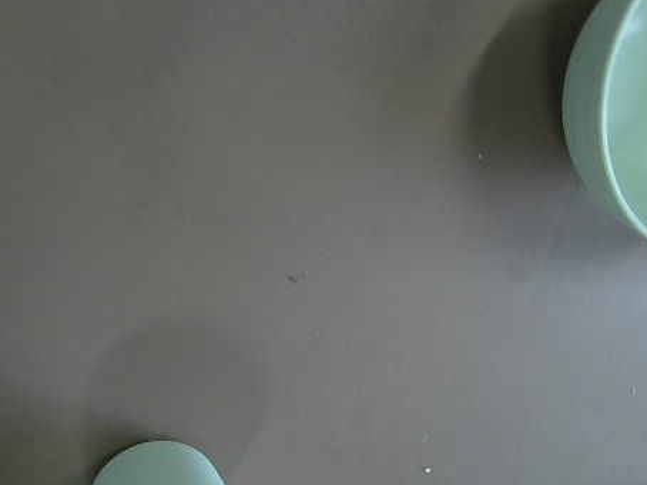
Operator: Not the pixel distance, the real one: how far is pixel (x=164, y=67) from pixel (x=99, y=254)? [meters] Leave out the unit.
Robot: 0.078
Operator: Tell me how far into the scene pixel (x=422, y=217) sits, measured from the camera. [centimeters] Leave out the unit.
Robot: 30.1
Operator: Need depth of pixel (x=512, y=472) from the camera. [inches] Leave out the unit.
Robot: 13.9
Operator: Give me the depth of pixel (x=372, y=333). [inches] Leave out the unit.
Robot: 12.1
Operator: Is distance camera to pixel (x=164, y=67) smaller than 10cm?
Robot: No.
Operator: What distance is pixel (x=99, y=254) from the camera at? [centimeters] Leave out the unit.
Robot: 26.0
